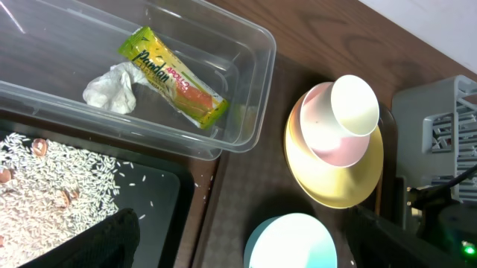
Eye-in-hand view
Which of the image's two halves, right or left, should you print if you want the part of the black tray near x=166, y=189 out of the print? right
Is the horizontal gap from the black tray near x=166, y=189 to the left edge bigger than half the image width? no
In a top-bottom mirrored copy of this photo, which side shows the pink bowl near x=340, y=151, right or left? right
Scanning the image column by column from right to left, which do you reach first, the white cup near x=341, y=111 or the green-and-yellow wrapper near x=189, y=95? the white cup
